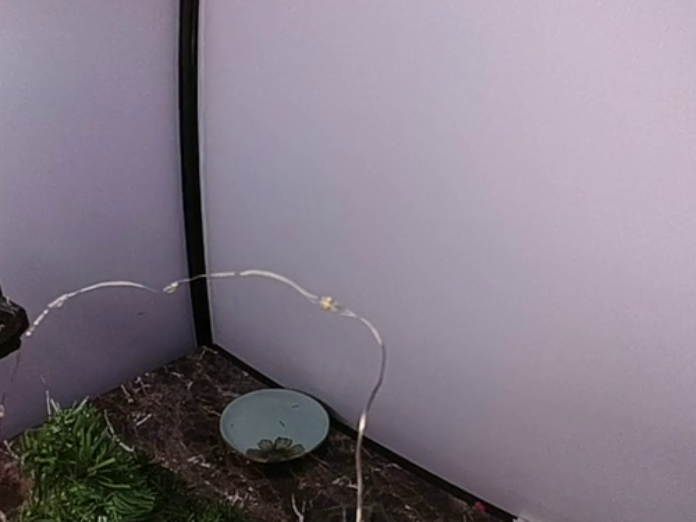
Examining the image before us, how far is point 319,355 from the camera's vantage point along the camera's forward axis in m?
0.871

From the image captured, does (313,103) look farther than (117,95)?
No

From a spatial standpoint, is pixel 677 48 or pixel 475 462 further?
pixel 475 462

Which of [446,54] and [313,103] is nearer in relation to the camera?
[446,54]

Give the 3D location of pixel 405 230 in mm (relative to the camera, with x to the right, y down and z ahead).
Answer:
(82, -44, 675)

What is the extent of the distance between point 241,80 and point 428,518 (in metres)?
0.804

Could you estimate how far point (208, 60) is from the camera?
2.817 ft

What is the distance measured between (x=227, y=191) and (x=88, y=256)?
30.7 cm

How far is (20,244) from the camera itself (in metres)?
0.716

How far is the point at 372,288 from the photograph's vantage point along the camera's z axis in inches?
29.35

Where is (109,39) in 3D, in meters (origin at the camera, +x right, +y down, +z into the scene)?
(-0.437, -0.411, 0.740)

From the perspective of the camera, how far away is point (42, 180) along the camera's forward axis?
2.370 feet

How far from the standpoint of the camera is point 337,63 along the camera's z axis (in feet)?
2.194

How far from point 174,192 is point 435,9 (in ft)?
2.154

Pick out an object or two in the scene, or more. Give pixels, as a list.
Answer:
- thin light string [267,273]

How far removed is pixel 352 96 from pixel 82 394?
809 millimetres

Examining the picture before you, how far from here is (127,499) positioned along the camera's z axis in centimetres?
22.8

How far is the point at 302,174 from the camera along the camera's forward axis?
30.53 inches
